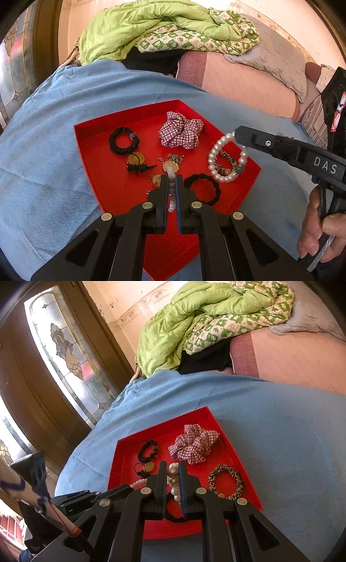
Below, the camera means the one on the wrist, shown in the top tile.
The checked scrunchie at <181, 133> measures 0.067 metres across.
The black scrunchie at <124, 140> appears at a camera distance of 0.218 metres.
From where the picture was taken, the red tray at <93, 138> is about 0.202 metres away.
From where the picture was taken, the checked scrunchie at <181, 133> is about 0.223 metres away.
